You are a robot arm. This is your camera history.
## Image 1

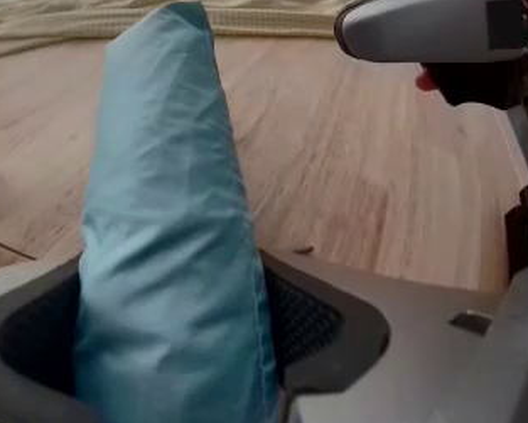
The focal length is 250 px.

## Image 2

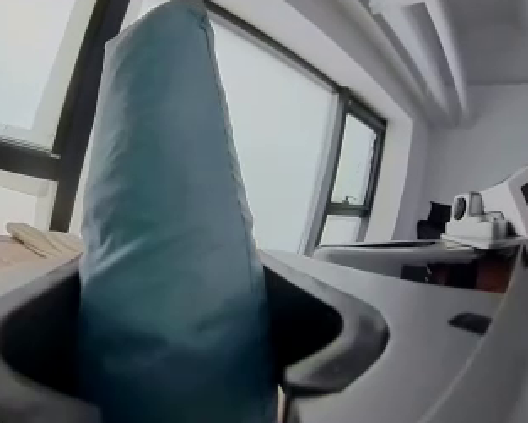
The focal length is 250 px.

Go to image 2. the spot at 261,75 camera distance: 134.0 cm.
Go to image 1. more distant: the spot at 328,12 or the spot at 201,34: The spot at 328,12.
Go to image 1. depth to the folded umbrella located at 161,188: 6.6 cm.
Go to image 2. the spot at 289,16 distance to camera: 98.6 cm.
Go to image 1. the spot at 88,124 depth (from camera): 13.8 cm.
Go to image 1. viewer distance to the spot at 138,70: 7.4 cm.
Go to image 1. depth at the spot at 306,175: 17.2 cm.
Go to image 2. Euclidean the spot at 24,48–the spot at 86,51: 25.3 cm.
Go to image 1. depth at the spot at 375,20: 9.4 cm.
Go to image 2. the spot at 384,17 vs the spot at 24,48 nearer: The spot at 24,48.
